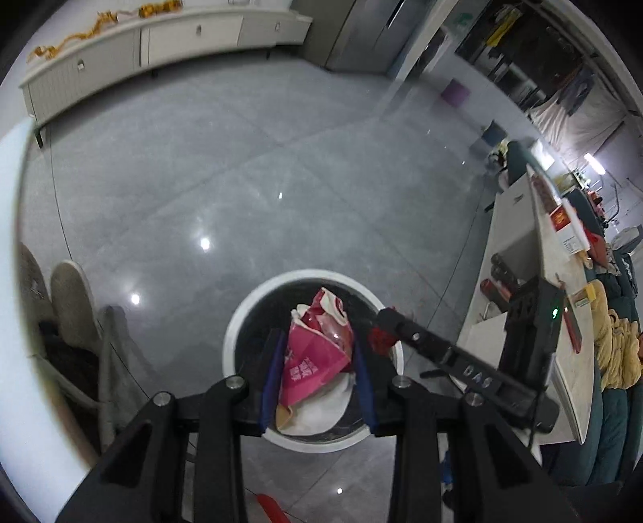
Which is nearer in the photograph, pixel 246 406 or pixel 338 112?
pixel 246 406

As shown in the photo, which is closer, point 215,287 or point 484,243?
point 215,287

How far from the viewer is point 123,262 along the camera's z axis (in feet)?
1.581

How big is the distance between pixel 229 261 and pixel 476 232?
1.128 meters

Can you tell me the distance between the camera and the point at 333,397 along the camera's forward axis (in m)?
0.106

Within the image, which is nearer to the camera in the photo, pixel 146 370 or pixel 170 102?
pixel 146 370

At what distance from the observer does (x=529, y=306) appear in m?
0.148

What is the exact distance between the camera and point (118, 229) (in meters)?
0.505

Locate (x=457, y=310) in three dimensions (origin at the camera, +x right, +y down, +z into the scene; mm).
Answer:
(494, 139, 766)

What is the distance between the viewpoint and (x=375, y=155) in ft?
3.280

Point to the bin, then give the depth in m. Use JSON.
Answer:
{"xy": [237, 322], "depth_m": 0.280}

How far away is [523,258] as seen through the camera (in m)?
0.678

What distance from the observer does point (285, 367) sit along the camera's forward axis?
4.09 inches

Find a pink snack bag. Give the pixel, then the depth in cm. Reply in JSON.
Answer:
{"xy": [314, 354], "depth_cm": 10.2}

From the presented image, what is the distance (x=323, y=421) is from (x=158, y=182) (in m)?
0.777

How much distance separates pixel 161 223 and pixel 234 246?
0.728 ft

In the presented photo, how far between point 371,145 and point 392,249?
0.577 meters

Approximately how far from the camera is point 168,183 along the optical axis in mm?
610

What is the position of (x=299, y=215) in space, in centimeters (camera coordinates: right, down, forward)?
(-5.4, -16.1, 70.7)
